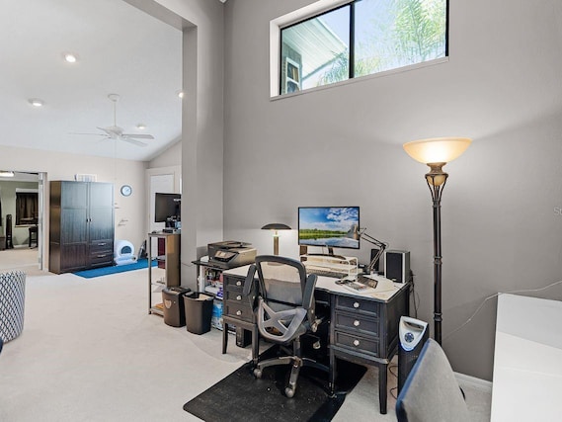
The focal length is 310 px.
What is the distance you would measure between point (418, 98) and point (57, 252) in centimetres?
669

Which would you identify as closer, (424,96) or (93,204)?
(424,96)

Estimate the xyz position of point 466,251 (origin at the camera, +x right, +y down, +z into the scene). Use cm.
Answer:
(143, 31, 234)

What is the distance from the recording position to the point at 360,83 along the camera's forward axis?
284cm

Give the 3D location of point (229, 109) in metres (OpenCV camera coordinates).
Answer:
(-0.63, -1.25, 3.77)

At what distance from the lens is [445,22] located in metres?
2.51

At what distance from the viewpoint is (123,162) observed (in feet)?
24.7

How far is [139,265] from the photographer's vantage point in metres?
6.83

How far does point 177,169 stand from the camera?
24.1 feet

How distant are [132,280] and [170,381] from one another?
3.62m

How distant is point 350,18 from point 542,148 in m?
2.08

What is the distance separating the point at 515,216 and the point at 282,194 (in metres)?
2.04

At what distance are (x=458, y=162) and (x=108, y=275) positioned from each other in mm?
6051

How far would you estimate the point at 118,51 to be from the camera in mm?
4135

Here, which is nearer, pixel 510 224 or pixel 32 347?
pixel 510 224

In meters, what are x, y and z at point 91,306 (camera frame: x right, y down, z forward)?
(-2.48, 1.25, 4.05)

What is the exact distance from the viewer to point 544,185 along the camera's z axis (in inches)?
81.0

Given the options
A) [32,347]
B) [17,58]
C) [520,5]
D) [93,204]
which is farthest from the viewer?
[93,204]

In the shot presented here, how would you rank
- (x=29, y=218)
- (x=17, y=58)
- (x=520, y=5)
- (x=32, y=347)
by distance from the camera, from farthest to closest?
(x=29, y=218) > (x=17, y=58) > (x=32, y=347) > (x=520, y=5)

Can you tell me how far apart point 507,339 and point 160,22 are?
4552 mm

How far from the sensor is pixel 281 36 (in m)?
3.55

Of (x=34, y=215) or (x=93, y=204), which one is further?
(x=34, y=215)

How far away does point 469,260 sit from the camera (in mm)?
2329
